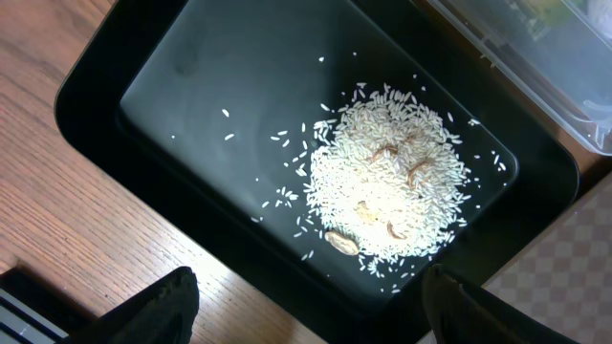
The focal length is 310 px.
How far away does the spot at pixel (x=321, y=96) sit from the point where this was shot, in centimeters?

21.0 cm

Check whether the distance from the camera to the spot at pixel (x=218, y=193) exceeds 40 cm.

No

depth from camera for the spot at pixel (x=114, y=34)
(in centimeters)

17.6 cm

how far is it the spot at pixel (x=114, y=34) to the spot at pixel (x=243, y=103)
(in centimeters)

8.3 cm

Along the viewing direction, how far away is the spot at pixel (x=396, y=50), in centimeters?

20.2 cm

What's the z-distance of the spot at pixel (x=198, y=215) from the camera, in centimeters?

21.3 cm

